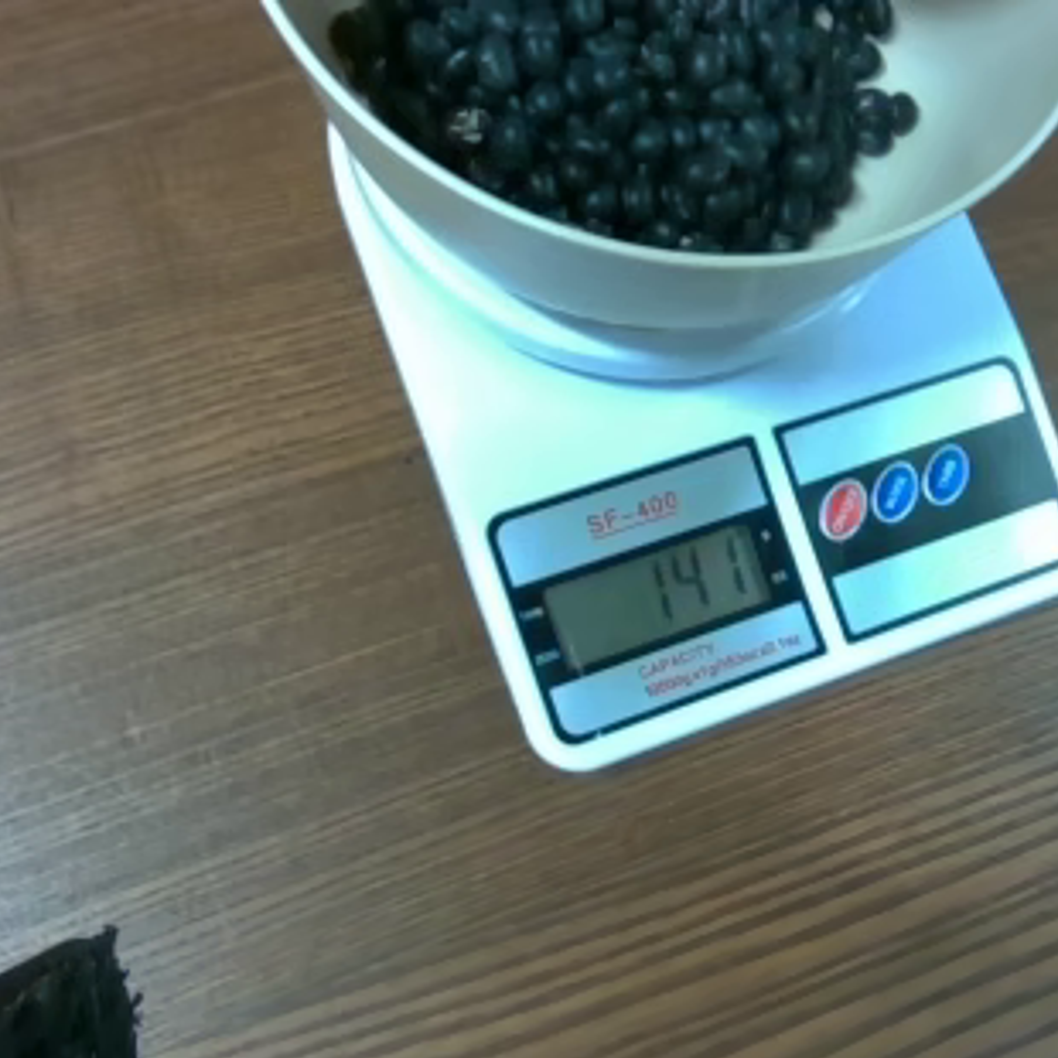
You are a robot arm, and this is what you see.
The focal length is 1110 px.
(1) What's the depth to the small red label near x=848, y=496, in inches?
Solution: Approximately 10.7 in.
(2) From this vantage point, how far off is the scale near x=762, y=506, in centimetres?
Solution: Approximately 26.7 cm.
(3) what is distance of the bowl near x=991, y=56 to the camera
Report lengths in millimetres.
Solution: Approximately 242 mm.
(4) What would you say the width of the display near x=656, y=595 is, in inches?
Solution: Approximately 0.8 in.
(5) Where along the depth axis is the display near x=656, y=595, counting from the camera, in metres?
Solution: Approximately 0.262 m.
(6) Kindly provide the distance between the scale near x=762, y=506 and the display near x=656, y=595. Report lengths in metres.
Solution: Approximately 0.034 m.
